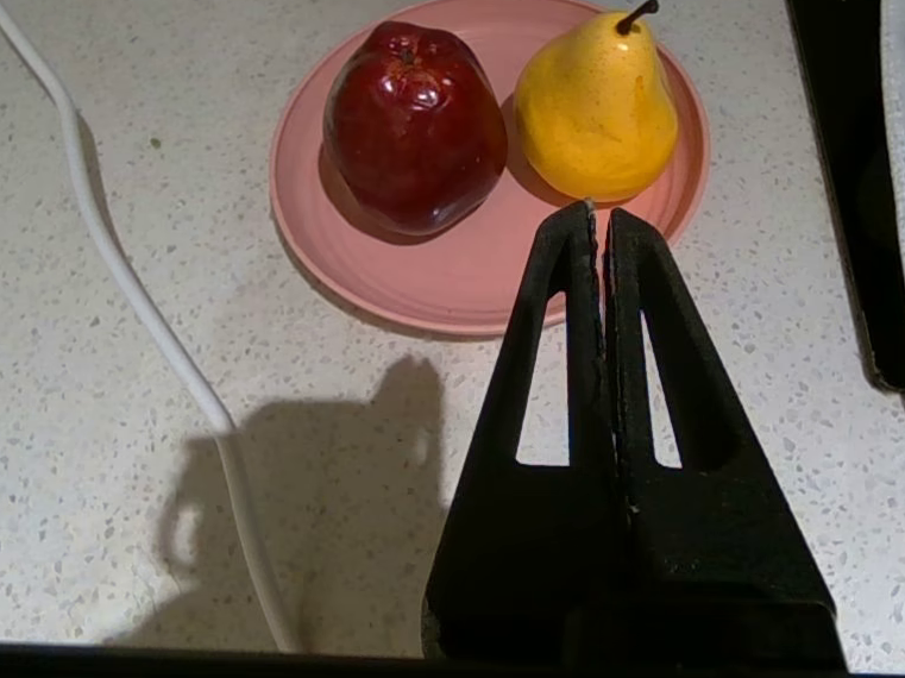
The horizontal direction the dark red apple must move in the image to reach the yellow pear is right.
If the yellow pear were picked up and set down at the pink plate at x=435, y=283, it would have traveled across the image to the left.
In image terms, the vertical direction the dark red apple must move to reach the pink plate at x=435, y=283 is down.
